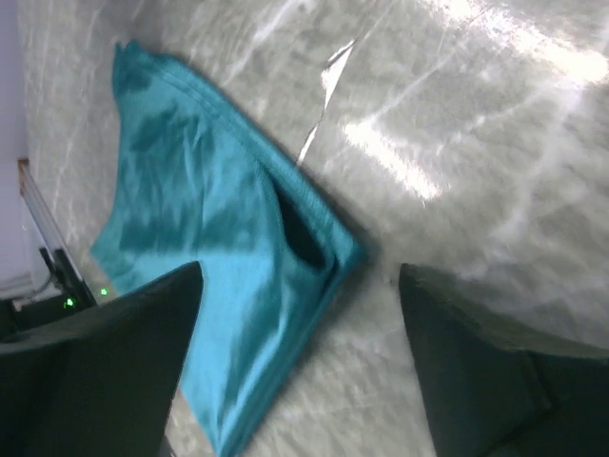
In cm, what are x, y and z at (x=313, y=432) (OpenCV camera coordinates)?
(0.1, 12.2, 22.0)

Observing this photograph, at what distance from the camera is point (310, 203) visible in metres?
0.17

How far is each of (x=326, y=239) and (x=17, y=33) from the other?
0.57m

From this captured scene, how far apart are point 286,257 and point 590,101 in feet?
0.39

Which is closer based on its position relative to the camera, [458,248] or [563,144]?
[563,144]

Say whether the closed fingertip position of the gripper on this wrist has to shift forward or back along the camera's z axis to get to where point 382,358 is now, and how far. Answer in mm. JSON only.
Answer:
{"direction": "forward", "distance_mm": 23}

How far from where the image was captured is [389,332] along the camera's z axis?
0.546 feet

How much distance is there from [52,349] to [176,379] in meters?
0.06

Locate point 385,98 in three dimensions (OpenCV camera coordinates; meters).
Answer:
(0.029, -0.050, 0.145)

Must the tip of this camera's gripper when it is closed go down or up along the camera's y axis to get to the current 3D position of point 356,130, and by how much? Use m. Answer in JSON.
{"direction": "up", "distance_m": 0.059}

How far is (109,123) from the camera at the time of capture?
33.5 cm

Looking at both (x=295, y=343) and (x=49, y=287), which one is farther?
(x=49, y=287)

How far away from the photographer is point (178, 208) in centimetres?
26.9

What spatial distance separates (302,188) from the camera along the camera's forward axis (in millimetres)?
176

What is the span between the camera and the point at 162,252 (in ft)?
0.98

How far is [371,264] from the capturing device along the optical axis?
0.17 meters

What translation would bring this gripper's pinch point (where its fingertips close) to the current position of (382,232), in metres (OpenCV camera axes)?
(0.035, -0.016, 0.009)

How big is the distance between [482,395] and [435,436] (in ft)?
0.13

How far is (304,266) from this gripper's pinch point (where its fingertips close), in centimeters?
0.9

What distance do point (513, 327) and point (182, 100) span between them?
22.1 centimetres

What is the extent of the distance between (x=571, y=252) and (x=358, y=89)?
0.10 metres

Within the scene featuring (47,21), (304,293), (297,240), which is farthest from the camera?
(47,21)

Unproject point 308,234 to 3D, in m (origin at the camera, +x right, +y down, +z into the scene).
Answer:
(-0.001, 0.004, 0.175)

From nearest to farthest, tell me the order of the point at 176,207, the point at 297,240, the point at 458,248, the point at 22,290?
the point at 458,248 < the point at 297,240 < the point at 176,207 < the point at 22,290

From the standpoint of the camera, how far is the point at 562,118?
0.11 metres

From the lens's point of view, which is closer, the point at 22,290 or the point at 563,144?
the point at 563,144

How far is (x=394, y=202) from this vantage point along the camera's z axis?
0.15 meters
